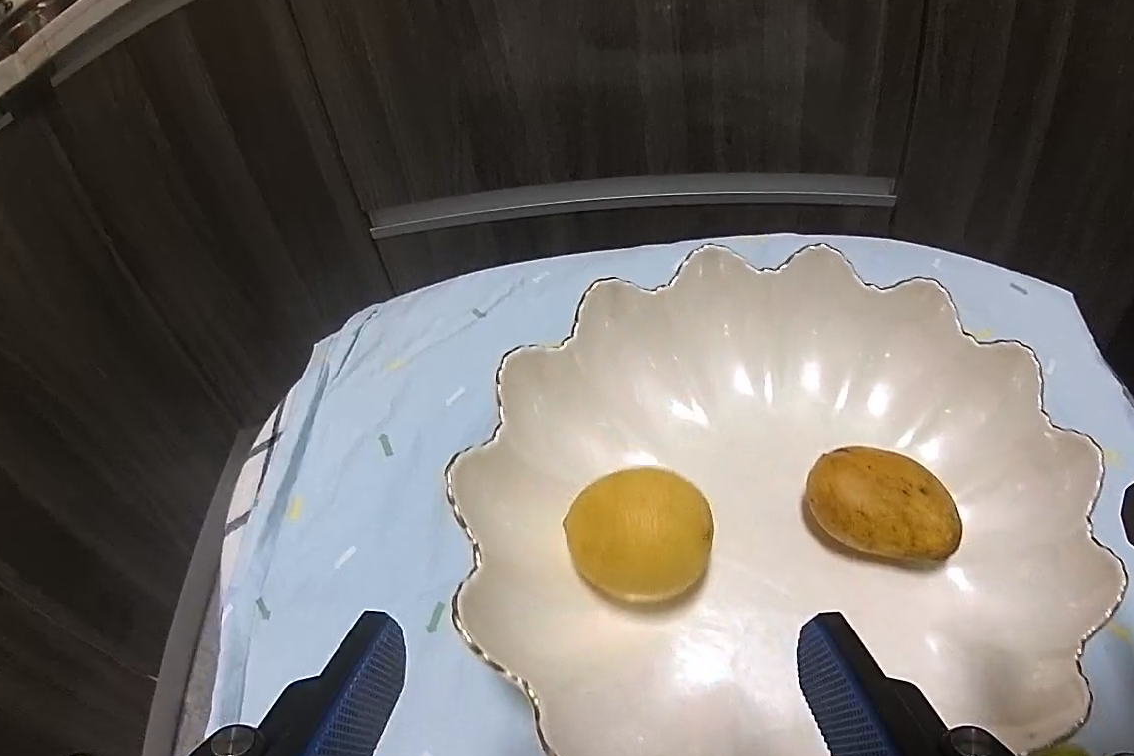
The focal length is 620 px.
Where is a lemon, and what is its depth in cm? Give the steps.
Position in the image: (638, 534)
Opposite edges: (570, 553), (711, 518)
Size in pixels = √((711 - 570)² + (553 - 518)²) = 145 px
Real size ≈ 5.7 cm
Depth = focal length × real size / size in pixels = 620 × 5.7 / 145 = 24.4 cm
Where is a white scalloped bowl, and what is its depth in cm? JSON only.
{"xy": [727, 377], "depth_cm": 31.3}
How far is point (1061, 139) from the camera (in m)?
0.467
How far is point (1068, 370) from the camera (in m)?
0.311
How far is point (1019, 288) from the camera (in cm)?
35.4
